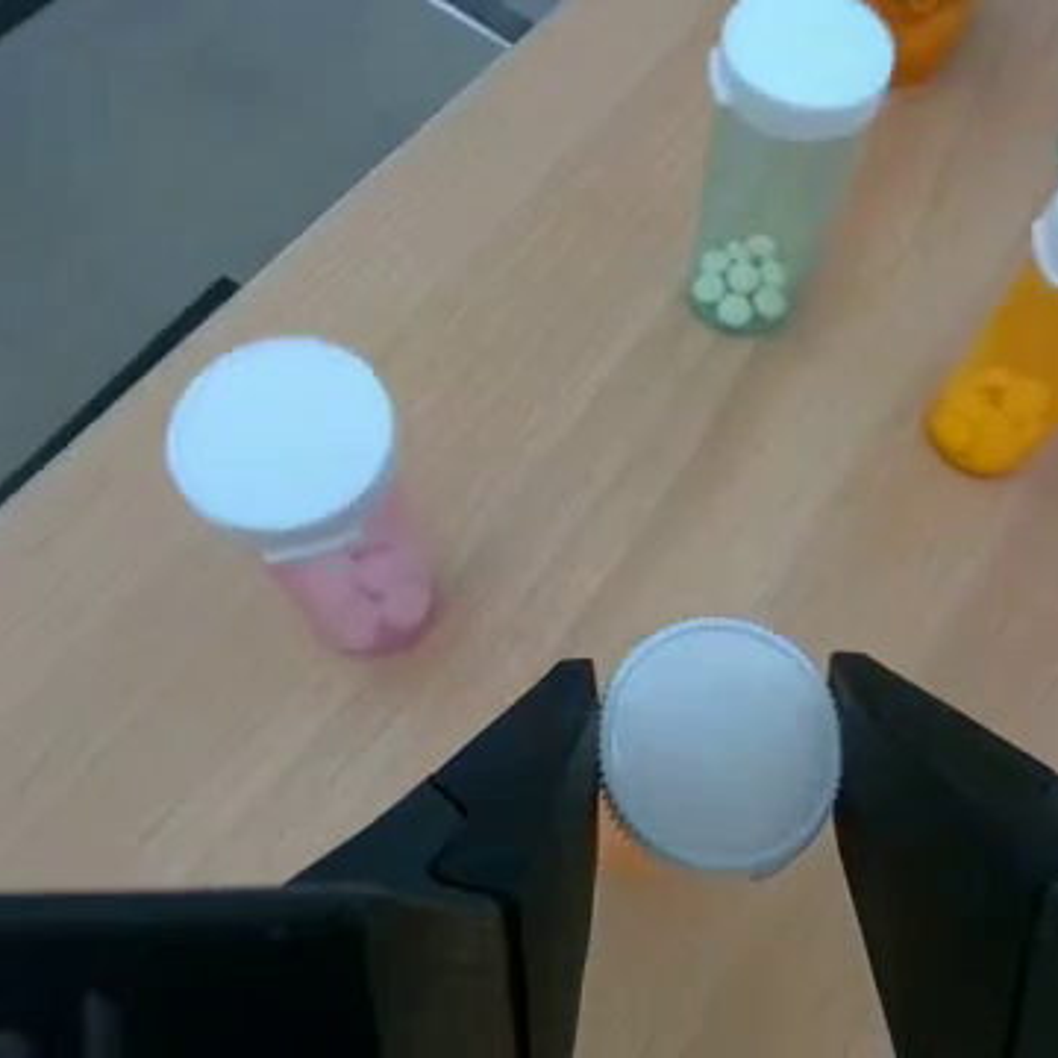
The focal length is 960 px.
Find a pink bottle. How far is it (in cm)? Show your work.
Pixel: (286, 430)
Edge pixels: (263, 552), (396, 419)
Span in pixels = √((396 − 263)² + (552 − 419)²) = 188 px
True span ≈ 2.2 cm
Distance from the camera = focal length × true span ÷ span in pixels = 960 × 2.2 ÷ 188 = 11.2 cm
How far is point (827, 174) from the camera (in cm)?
15.7
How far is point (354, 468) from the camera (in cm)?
11.1
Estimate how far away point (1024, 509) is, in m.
0.178
